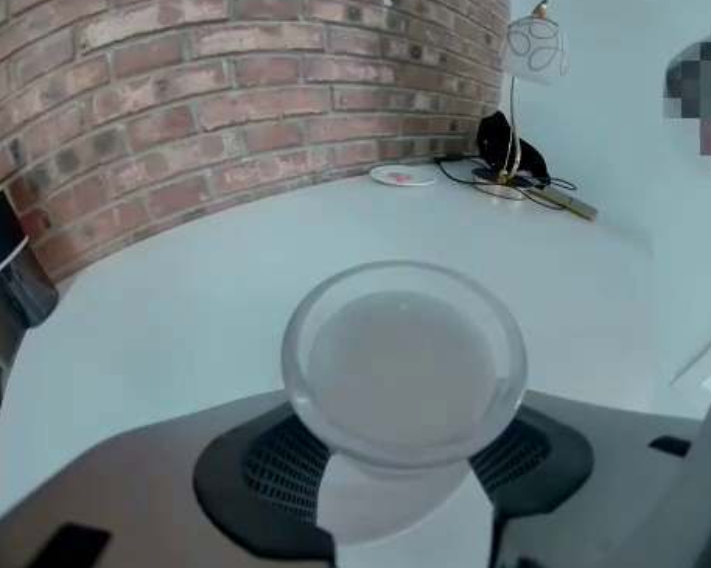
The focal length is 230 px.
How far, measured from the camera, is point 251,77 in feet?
0.979

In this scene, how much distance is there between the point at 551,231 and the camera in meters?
0.313

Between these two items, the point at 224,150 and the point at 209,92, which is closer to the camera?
the point at 209,92

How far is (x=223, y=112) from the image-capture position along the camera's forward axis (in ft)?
1.028

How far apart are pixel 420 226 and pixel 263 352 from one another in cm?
26.5

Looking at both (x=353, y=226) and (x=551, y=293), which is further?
(x=353, y=226)

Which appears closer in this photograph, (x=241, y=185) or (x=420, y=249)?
(x=420, y=249)

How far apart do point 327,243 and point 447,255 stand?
0.513 feet

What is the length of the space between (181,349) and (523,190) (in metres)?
0.631

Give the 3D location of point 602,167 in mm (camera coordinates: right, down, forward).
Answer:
(727, -350, 419)

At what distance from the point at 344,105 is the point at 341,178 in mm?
156

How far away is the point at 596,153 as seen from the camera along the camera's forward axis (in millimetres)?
418

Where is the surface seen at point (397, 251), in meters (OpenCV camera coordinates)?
(0.052, -0.041, 0.290)

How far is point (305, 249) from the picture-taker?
0.301m

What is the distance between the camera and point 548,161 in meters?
0.556

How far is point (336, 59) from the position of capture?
340mm

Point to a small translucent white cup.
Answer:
[405, 366]

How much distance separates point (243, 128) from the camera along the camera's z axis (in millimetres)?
345
